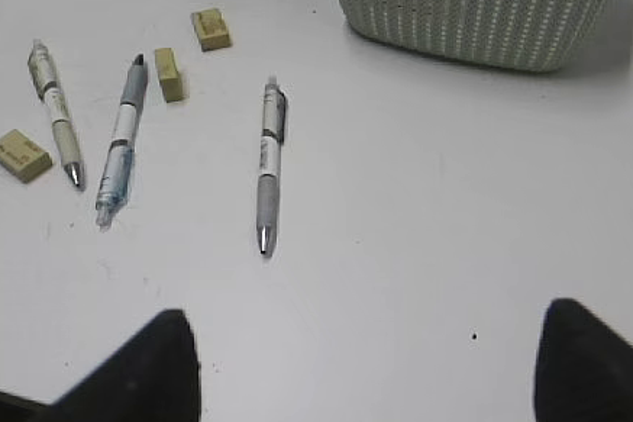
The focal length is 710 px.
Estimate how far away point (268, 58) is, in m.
0.509
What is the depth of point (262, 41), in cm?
52.1
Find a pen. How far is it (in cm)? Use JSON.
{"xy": [116, 179], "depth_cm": 43.1}
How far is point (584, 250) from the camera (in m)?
0.407
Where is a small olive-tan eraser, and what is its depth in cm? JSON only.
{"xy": [16, 152], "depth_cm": 43.2}
